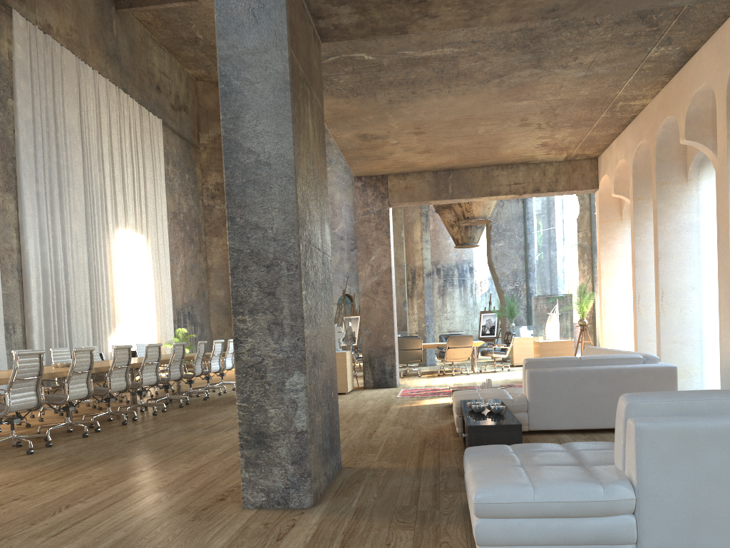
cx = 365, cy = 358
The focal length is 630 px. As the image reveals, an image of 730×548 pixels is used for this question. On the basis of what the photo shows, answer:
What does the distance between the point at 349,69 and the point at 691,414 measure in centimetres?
541

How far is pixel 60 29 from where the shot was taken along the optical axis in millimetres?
16232

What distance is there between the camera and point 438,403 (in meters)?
8.76

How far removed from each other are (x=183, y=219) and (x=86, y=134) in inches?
269

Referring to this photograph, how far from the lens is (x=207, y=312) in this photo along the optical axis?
25.7 m

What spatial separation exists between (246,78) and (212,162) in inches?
933

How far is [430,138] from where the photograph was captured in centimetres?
923

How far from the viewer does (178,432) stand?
284 inches

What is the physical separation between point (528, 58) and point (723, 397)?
515 centimetres

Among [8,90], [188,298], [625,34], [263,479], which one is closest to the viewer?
[263,479]

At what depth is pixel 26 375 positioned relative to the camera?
6.30m

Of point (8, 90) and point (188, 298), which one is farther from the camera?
point (188, 298)

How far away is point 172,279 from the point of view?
73.7 ft

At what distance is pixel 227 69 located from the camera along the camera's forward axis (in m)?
3.74

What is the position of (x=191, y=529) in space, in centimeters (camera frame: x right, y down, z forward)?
(-97, 95, 348)

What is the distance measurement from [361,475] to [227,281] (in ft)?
74.7

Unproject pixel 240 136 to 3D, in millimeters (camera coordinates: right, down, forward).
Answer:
(-745, -1330, 3753)

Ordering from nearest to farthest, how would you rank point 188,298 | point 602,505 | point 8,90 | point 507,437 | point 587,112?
point 602,505
point 507,437
point 587,112
point 8,90
point 188,298

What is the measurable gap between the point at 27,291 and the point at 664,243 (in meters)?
13.1

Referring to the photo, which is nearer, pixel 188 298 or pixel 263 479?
pixel 263 479

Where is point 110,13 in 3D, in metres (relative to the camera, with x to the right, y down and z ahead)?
(-7.64, -10.35, 18.82)

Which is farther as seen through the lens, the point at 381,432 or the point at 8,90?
the point at 8,90

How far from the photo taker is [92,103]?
17264mm
